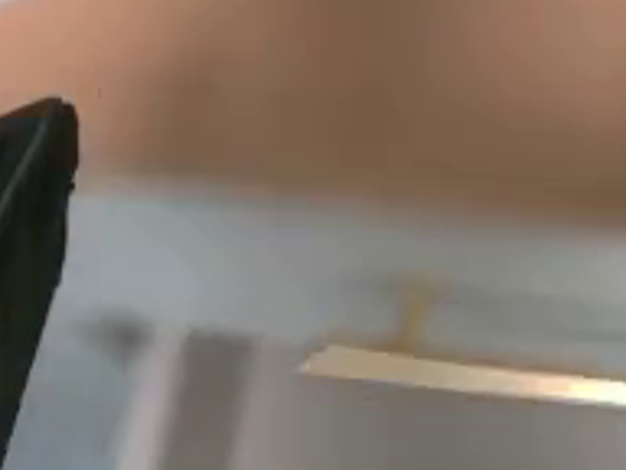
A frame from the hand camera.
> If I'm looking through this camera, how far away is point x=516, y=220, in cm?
22.7
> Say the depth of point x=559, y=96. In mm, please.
234
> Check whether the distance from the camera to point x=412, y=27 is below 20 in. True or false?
true
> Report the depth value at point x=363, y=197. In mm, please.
233
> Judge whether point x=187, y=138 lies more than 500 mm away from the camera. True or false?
false
